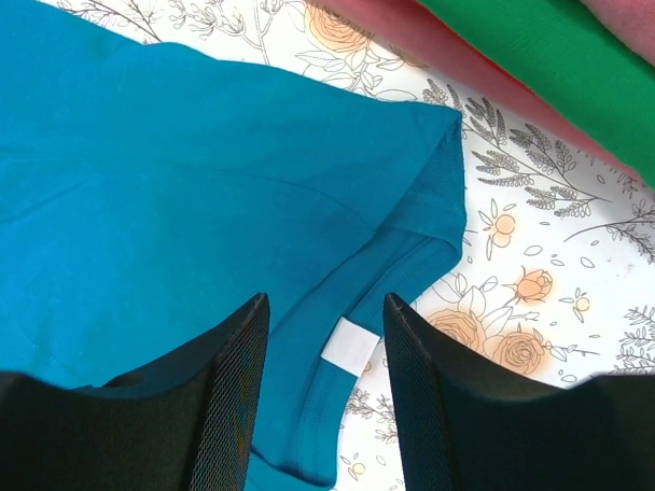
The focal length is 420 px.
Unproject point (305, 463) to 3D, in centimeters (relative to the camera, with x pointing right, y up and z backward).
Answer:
(-1.3, -12.6, -24.2)

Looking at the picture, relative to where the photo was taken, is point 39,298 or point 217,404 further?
point 39,298

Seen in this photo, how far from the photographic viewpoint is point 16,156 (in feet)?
0.70

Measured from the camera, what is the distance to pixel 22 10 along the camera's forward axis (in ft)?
0.67

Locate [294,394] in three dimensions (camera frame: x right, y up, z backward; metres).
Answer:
(-0.018, -0.083, -0.234)

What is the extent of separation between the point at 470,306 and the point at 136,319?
18.2 centimetres

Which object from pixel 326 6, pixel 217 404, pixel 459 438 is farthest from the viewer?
pixel 326 6

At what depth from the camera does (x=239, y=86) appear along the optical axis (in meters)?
0.21

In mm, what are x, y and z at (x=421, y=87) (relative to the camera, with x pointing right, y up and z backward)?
(48, 79, -213)

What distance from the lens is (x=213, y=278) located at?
0.733 ft

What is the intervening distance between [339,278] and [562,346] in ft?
0.43

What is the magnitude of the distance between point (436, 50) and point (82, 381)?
0.832 feet

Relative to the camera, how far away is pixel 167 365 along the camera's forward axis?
0.276ft

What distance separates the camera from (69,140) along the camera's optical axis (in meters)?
0.21

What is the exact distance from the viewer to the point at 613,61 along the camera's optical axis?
0.461ft

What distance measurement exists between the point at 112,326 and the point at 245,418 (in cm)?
15.5

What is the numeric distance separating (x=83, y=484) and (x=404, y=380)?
0.08m

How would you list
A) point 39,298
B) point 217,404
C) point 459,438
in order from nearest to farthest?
point 459,438 → point 217,404 → point 39,298

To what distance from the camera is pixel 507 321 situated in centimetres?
23.3

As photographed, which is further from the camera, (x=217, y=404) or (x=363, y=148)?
(x=363, y=148)

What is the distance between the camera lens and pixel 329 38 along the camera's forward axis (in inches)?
8.23

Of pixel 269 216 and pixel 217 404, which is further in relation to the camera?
pixel 269 216

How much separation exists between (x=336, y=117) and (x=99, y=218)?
132 millimetres
